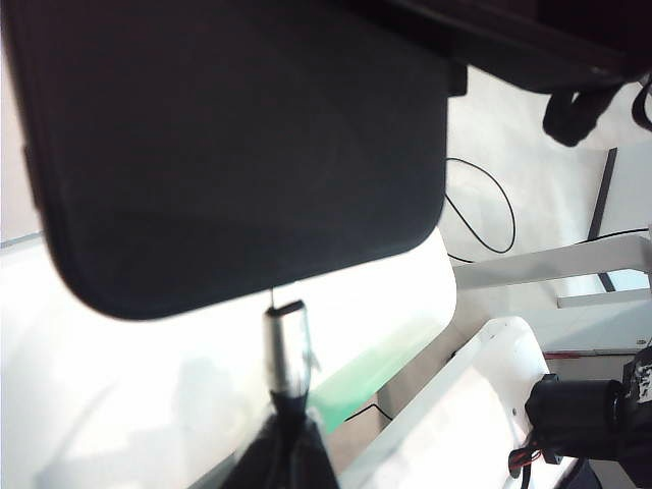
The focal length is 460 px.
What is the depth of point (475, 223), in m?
1.802
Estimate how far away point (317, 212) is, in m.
0.088
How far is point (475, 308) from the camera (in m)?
1.620
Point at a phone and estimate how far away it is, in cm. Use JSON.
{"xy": [235, 142], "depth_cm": 7.6}
